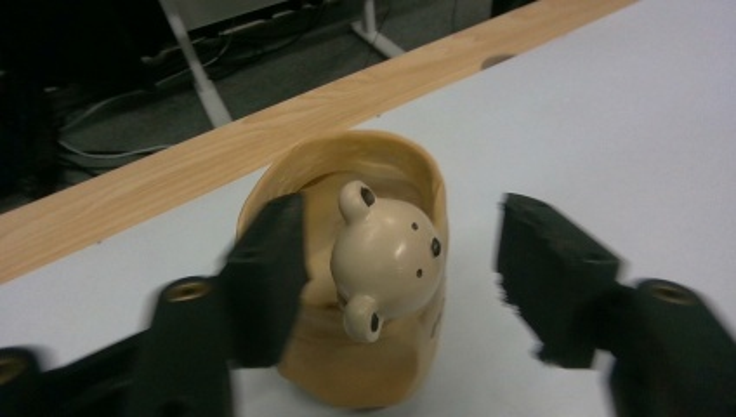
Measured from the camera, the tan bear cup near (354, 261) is 6.9 cm away.
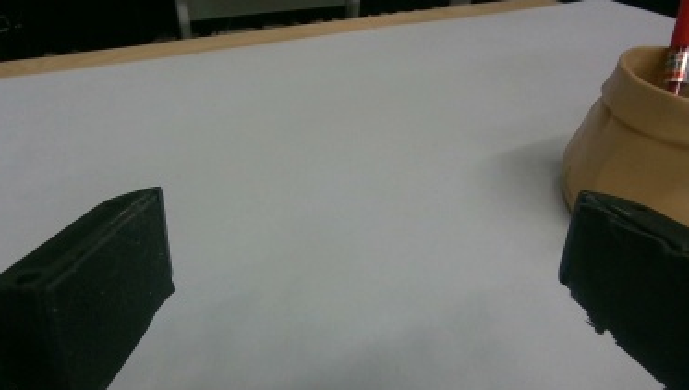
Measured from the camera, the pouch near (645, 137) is 18.4 cm away.
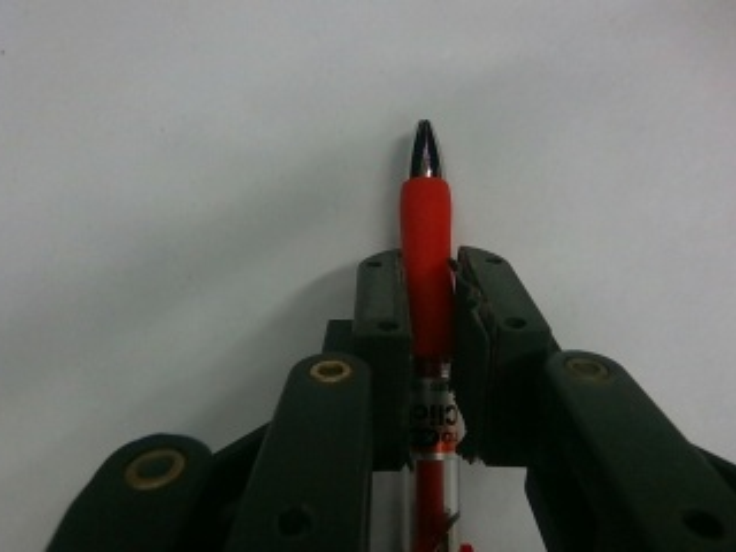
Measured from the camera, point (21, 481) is 10.7 cm away.
